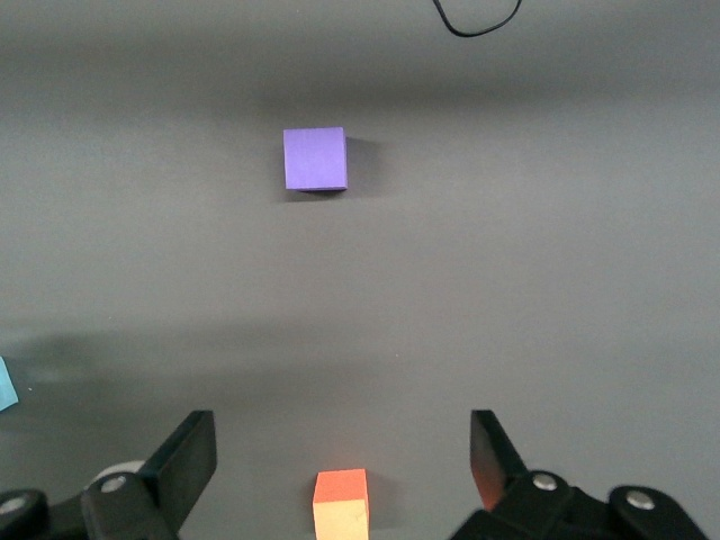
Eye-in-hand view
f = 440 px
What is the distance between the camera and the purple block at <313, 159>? ~17.4 in.
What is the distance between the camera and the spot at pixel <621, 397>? ~21.3 in.
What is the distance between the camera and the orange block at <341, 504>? ~19.5 in.
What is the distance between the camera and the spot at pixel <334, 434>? ~21.6 in.
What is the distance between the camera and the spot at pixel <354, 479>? ~21.0 in.
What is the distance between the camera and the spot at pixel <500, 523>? ~3.4 in.
